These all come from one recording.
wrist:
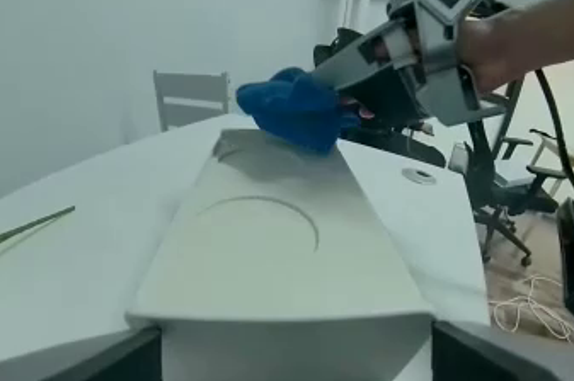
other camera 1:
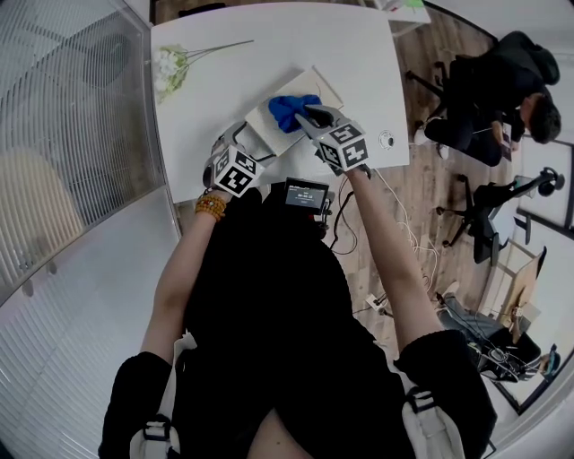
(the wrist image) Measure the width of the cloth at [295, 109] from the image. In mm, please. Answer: 66
